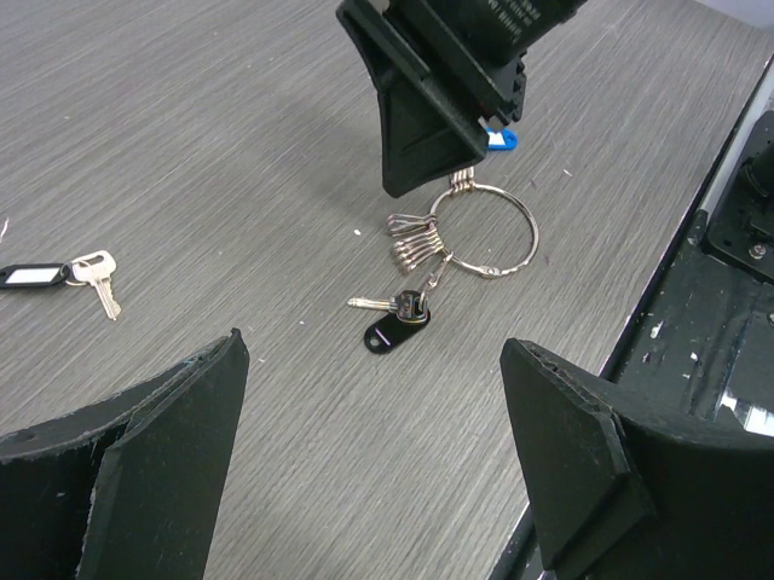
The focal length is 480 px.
To slide the black tag near (385, 335) toward the silver key near (92, 268), which way should I push it, right or left, from the camera's view?

left

If I draw an arrow from the silver key near (92, 268) to the gripper, does it point right or left?

right

